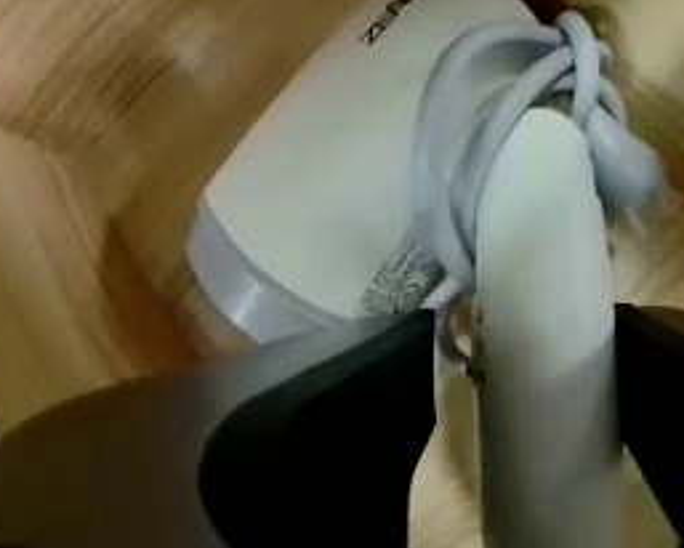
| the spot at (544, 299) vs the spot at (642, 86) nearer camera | the spot at (544, 299) |
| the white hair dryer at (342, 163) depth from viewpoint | 92 millimeters |
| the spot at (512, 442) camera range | 81 millimeters |
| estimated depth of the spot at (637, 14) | 76 millimeters |
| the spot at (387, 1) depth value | 84 millimeters |
